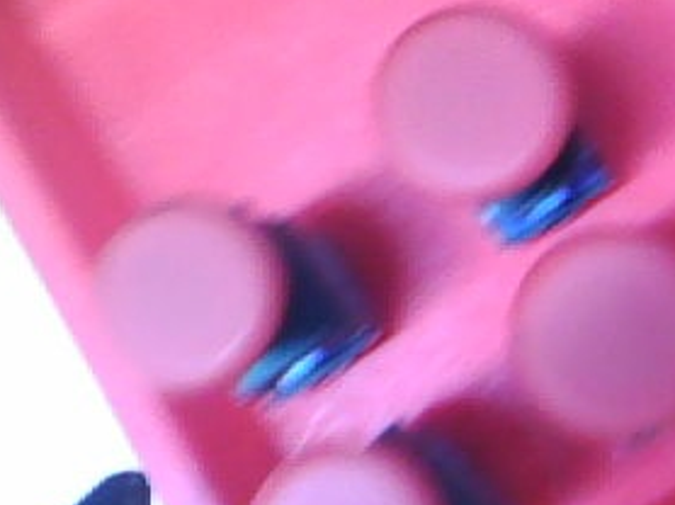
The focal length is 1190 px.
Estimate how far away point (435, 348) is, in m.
0.29
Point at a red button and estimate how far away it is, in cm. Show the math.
Position in the image: (474, 86)
Opposite edges: (379, 104), (571, 104)
Size in the image = 571 - 379 = 192 px
True size ≈ 3.6 cm
Depth = focal length × true size / size in the image = 1190 × 3.6 / 192 = 22.3 cm
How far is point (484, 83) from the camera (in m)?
0.22
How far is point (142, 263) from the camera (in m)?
0.23
